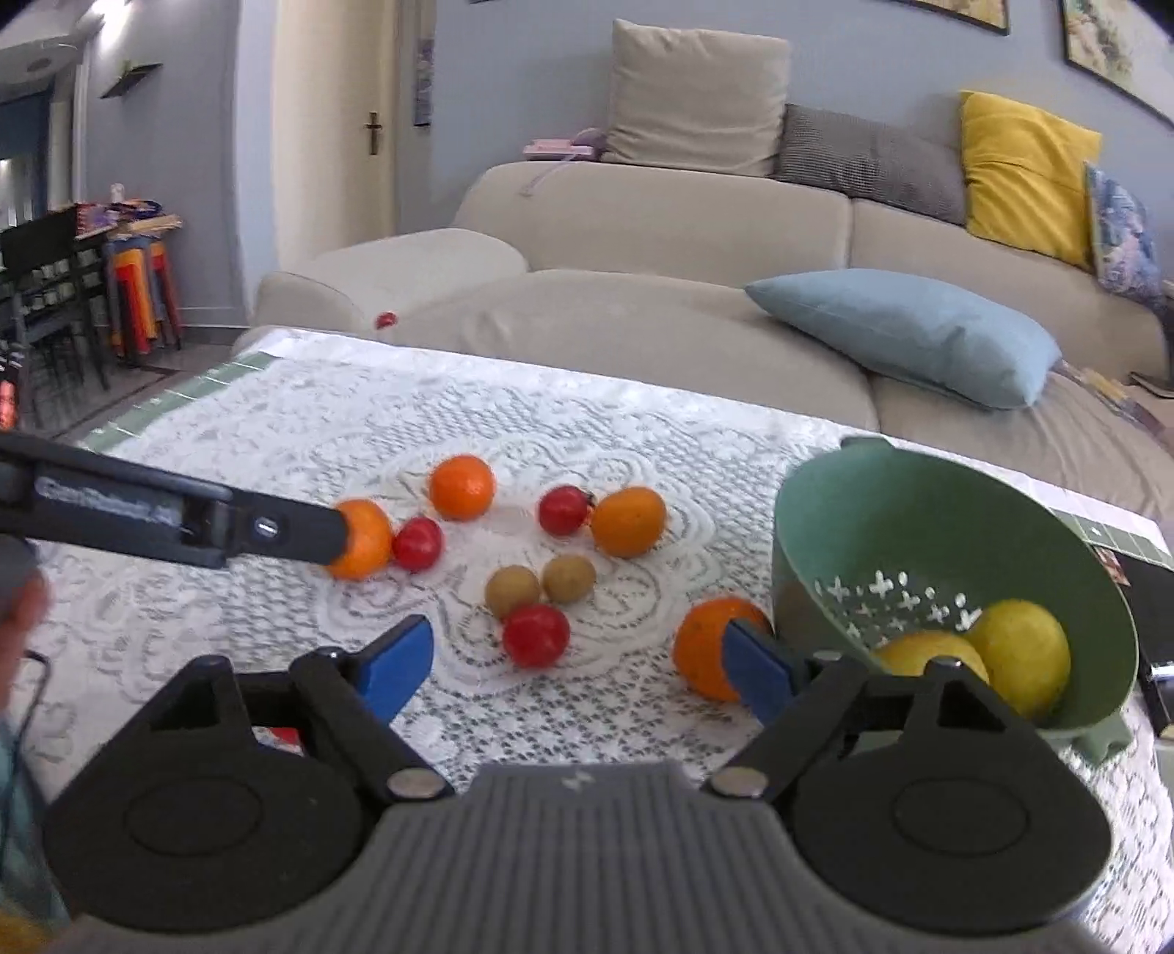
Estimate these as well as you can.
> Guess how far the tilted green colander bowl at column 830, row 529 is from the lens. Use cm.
approximately 27.9 centimeters
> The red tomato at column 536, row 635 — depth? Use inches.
approximately 9.5 inches
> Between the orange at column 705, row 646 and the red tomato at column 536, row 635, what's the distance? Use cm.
approximately 7.5 centimeters
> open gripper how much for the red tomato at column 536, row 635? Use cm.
approximately 3.2 centimeters
